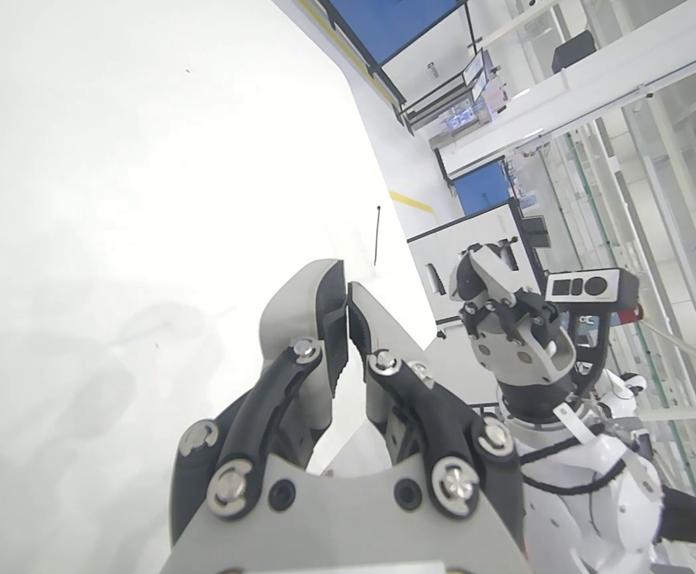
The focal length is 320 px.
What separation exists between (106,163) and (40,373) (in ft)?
0.407

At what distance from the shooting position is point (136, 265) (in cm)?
17.7

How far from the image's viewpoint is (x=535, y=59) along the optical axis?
3159 millimetres

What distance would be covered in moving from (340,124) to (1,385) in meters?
0.538

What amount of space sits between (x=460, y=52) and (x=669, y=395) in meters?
4.412

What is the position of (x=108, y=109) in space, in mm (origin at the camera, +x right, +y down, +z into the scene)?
(-155, -115, 185)

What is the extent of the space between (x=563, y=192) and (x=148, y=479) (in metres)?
4.460

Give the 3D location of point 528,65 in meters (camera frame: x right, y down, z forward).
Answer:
(1.938, -2.373, 3.196)

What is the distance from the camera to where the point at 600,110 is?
8.228 ft

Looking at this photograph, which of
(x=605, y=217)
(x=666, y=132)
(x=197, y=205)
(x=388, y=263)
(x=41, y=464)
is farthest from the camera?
(x=605, y=217)

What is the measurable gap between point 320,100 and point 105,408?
0.503 meters

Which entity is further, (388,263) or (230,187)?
(388,263)

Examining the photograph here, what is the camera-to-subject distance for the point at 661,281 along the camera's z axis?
11.082 feet

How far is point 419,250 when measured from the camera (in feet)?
4.237

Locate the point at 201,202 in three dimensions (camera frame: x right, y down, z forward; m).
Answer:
(-0.114, -0.066, 0.230)

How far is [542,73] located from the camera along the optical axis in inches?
124.35

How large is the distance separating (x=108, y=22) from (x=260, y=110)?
0.506 feet

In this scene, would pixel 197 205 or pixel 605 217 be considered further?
pixel 605 217

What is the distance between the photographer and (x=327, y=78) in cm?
53.4

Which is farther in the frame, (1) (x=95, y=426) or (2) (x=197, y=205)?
(2) (x=197, y=205)

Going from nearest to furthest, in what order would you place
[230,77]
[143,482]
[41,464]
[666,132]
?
[41,464] < [143,482] < [230,77] < [666,132]

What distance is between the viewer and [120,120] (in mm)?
191

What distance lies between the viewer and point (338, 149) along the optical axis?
486 mm
